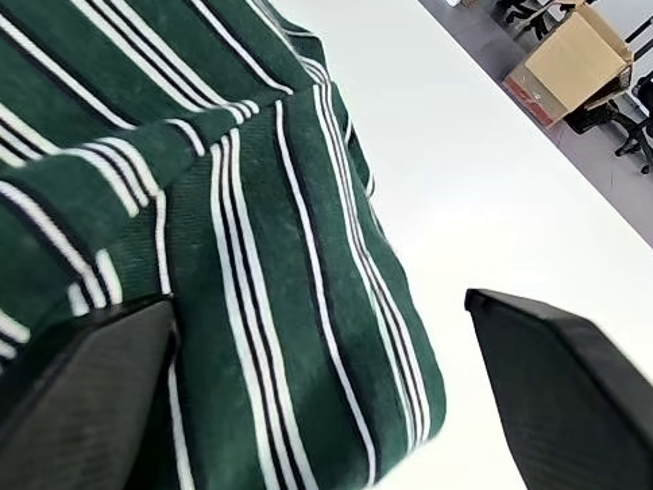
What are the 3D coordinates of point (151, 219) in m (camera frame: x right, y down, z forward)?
(-0.044, -0.006, 0.105)

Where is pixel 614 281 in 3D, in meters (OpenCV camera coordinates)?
(0.194, 0.025, 0.271)

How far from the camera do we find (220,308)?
0.104m

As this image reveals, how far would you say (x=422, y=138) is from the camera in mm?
247

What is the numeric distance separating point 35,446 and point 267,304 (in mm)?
59

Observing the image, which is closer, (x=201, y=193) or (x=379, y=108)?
(x=201, y=193)

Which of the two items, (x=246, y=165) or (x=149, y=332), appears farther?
(x=246, y=165)

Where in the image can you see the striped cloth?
(246,307)

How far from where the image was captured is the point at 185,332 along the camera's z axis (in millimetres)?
99

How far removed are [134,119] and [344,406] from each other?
10.0cm

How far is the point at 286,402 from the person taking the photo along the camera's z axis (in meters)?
0.100

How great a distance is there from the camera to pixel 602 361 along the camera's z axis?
0.060 m

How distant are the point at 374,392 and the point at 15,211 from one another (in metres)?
0.091

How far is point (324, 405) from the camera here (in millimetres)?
103

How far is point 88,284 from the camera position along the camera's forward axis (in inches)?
3.55

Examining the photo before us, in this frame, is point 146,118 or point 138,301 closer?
point 138,301

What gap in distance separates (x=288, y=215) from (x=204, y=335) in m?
0.043

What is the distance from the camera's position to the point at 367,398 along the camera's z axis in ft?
0.351
